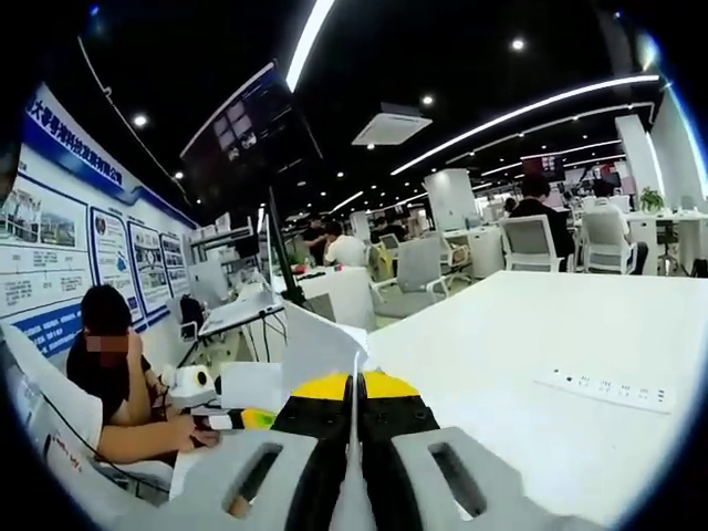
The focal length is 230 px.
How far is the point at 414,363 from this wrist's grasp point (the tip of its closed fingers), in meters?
0.35

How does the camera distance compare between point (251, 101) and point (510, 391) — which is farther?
point (251, 101)

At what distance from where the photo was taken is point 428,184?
17.404 ft

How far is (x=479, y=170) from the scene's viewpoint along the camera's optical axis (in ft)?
17.18

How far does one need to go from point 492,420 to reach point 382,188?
5.41 m

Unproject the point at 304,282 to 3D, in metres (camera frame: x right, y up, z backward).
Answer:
(-0.438, -0.121, -2.031)

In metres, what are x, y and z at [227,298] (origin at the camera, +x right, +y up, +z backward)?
(-2.354, -0.541, -3.851)

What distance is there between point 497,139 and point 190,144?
5778 millimetres

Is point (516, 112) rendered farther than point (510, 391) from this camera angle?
Yes

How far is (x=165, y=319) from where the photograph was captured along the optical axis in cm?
220.1

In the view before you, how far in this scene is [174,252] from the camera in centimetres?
309.6

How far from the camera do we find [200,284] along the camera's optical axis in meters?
3.64

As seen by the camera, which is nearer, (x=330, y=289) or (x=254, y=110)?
(x=254, y=110)

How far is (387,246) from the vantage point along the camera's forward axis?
320.9 centimetres

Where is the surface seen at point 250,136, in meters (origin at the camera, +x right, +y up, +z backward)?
(-0.322, 0.412, -0.588)

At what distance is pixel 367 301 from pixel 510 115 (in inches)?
147.58

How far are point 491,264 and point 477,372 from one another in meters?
3.30

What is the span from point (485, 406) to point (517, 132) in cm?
569.6

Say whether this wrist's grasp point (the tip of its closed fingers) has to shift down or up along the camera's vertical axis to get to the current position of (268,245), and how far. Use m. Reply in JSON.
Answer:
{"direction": "up", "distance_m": 0.120}

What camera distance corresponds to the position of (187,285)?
342.9 centimetres

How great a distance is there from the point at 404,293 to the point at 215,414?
2.12m

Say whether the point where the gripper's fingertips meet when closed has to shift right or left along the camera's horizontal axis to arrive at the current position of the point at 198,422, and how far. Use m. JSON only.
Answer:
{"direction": "left", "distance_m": 0.228}

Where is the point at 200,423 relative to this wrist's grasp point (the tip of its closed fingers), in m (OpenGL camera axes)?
(-0.226, -0.160, -0.091)

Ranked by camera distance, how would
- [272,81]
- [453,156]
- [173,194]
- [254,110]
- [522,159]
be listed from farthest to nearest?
1. [453,156]
2. [173,194]
3. [522,159]
4. [254,110]
5. [272,81]

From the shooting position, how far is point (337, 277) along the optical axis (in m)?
2.08

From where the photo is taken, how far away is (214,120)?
1.898ft

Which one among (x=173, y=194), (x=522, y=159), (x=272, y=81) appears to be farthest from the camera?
(x=173, y=194)
